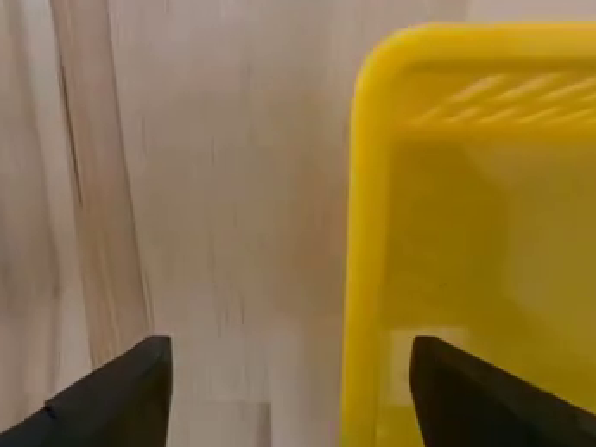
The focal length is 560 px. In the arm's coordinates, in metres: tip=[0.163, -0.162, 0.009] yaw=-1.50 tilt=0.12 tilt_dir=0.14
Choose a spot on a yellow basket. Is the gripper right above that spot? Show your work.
Yellow basket: at (574, 195)
Where the gripper would land: (290, 310)
Offset right in the image ≈ 0.066 m
Offset up in the image ≈ 0.029 m
Image right, in the arm's axes = (cos(yaw), sin(yaw)) = (cos(-1.50), sin(-1.50)) = (0.071, -0.997)
Image up, in the arm's axes = (-sin(yaw), cos(yaw)) = (0.997, 0.071)
Move = offset right × image right + offset up × image up = 0.066 × (0.071, -0.997) + 0.029 × (0.997, 0.071) = (0.034, -0.064) m
Target = tip + move = (0.163, -0.162) + (0.034, -0.064) = (0.197, -0.226) m
Length of the move = √(0.034² + (-0.064)²) = 0.072 m
Lined up (within 0.02 m)? 0.072 ≥ 0.02, so no
